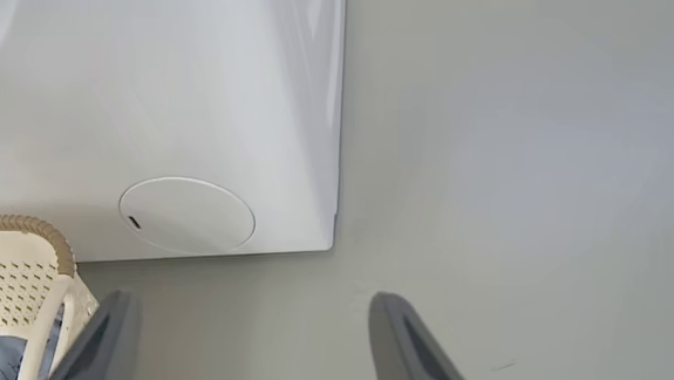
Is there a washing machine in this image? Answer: yes
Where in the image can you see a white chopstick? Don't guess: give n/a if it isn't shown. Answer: n/a
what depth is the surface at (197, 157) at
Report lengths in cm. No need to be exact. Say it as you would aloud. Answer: thirty-eight centimetres
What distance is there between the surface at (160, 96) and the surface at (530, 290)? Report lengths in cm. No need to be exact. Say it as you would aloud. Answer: thirty centimetres
